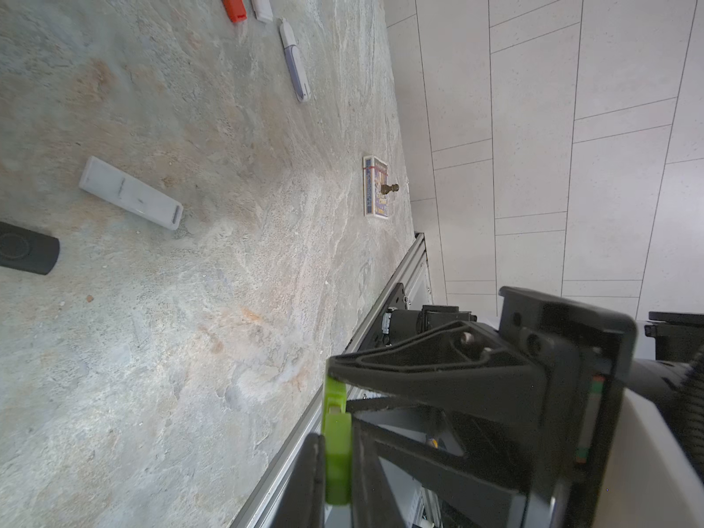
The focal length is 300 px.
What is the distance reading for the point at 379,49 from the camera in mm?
521

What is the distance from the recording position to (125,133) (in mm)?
176

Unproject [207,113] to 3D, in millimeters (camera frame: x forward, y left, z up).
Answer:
(226, 111, 107)

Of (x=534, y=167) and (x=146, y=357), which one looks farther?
(x=534, y=167)

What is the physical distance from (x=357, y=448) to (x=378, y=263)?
0.442 m

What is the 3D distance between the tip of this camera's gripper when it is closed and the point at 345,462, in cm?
1.7

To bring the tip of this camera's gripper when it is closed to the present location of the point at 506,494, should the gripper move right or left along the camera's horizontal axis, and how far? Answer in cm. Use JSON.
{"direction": "right", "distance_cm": 5.9}

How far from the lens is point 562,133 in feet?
1.906

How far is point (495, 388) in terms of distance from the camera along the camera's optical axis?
0.365 ft

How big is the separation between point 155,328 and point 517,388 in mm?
207

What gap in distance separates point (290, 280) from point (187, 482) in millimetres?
176

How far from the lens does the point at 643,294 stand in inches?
25.98

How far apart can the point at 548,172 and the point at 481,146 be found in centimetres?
14.1

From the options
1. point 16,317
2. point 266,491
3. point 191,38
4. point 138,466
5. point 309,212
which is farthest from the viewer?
point 309,212

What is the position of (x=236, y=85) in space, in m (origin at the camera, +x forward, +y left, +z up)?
(0.252, 0.098, 0.141)

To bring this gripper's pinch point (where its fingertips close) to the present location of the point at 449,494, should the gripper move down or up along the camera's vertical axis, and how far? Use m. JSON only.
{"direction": "down", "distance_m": 0.030}

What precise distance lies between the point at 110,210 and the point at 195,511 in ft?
0.684

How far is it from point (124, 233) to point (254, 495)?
24.3 centimetres

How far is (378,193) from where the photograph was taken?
0.477 meters

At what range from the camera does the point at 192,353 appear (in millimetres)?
211

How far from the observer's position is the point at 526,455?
11.0cm

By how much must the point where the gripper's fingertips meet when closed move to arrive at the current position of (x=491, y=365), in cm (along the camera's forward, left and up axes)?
(3.0, -6.1, 1.5)

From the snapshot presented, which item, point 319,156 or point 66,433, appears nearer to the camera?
point 66,433

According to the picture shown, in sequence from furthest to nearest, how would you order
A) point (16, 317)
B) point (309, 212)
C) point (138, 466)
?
1. point (309, 212)
2. point (138, 466)
3. point (16, 317)

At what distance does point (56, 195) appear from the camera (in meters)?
0.148

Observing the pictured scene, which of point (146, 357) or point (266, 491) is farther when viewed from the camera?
point (266, 491)

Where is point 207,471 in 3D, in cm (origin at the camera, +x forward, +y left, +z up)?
(21.9, 11.3, -15.2)
